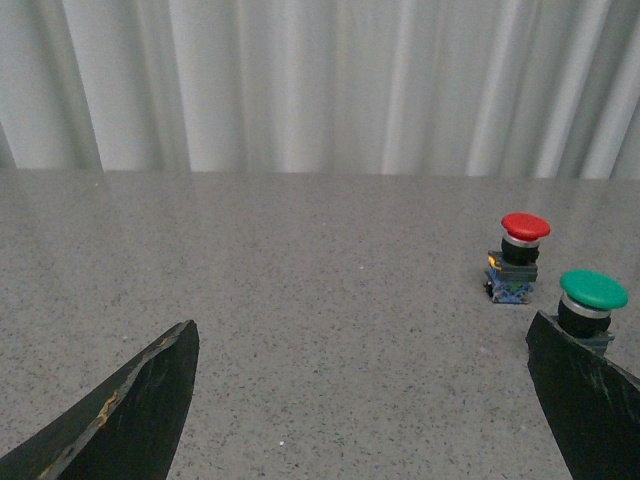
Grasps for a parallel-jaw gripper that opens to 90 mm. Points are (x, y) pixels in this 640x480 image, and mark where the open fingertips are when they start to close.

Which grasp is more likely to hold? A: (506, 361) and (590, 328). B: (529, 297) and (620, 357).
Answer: B

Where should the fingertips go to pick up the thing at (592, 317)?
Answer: [[533, 303], [632, 340]]

